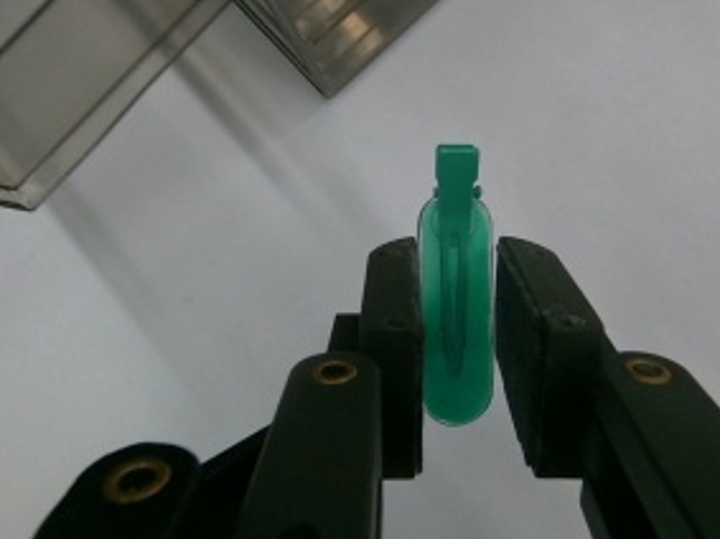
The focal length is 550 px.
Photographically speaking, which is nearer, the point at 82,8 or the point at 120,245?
the point at 82,8

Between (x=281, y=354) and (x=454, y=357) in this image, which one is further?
(x=281, y=354)

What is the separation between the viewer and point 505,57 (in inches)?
7.30

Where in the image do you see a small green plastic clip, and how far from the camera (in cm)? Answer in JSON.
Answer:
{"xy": [456, 306], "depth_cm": 9.4}

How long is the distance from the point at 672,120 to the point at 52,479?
0.810 feet

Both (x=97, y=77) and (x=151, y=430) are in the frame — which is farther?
(x=151, y=430)

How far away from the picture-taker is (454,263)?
0.307 ft

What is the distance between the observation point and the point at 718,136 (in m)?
0.169

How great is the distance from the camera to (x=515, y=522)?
0.563ft

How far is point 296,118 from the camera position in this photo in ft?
0.654

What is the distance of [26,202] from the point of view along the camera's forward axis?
137mm

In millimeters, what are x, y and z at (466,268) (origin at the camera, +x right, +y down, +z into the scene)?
(18, 0, 94)

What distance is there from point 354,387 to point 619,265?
13.4 centimetres

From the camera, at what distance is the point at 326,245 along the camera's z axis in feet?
0.632

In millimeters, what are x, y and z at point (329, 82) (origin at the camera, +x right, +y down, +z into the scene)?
(-10, -64, 188)

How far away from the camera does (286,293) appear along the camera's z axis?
19.4 cm

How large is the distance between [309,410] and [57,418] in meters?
0.178

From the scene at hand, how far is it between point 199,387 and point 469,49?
0.150 meters
